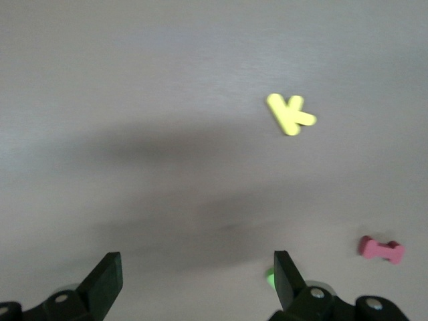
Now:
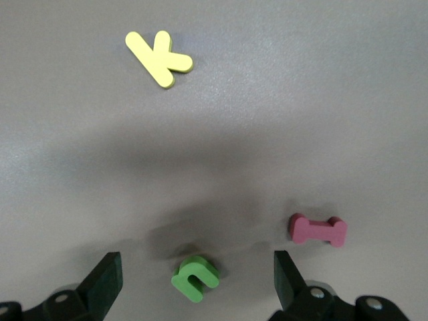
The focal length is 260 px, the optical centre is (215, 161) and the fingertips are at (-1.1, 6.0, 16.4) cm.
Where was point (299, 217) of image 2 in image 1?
[368, 238]
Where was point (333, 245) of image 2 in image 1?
[391, 262]
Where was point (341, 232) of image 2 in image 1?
[399, 253]
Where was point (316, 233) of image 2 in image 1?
[380, 252]
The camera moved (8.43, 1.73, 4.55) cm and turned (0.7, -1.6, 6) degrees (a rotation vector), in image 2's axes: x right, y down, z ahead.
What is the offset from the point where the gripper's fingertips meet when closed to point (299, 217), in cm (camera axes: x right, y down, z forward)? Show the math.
Same point in image 1: (368, 238)
Lens distortion: small
Without the rotation = (368, 238) rotated by (-0.7, 1.6, -6) degrees = (386, 226)
Parallax in x = 386 - 299 = 87 px
Pixels from centre = 386 - 215 = 171 px
Depth = (focal length × move right - pixels from centre × move ahead) / parallax = (260 × 8.43 - 171 × 4.55) / 87 = (2191.8 - 778.05) / 87 = 1413.75 / 87 = 16.2 cm
Right of the camera = (x - centre x) × depth / focal length = (299 - 215) × 16.2 / 260 = 5.2 cm
Down from the camera = (y - centre y) × depth / focal length = (217 - 161) × 16.2 / 260 = 3.5 cm
From the fingertips = (right, down, depth) - fingertips = (5.2, 3.5, 16.2) - (-1.1, 6.0, 16.4) = (6.3, -2.5, -0.2) cm
Between the fingers? no
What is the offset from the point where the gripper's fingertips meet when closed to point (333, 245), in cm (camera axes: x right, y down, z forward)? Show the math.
Same point in image 1: (391, 262)
Lens distortion: small
Without the rotation = (391, 262) rotated by (-0.7, 1.6, -6) degrees = (413, 248)
Parallax in x = 413 - 333 = 80 px
Pixels from centre = 413 - 215 = 198 px
Depth = (focal length × move right - pixels from centre × move ahead) / parallax = (260 × 8.43 - 198 × 4.55) / 80 = (2191.8 - 900.9) / 80 = 1290.9 / 80 = 16.1 cm
Right of the camera = (x - centre x) × depth / focal length = (333 - 215) × 16.1 / 260 = 7.3 cm
Down from the camera = (y - centre y) × depth / focal length = (245 - 161) × 16.1 / 260 = 5.2 cm
From the fingertips = (right, down, depth) - fingertips = (7.3, 5.2, 16.1) - (-1.1, 6.0, 16.4) = (8.4, -0.8, -0.3) cm
Between the fingers? no
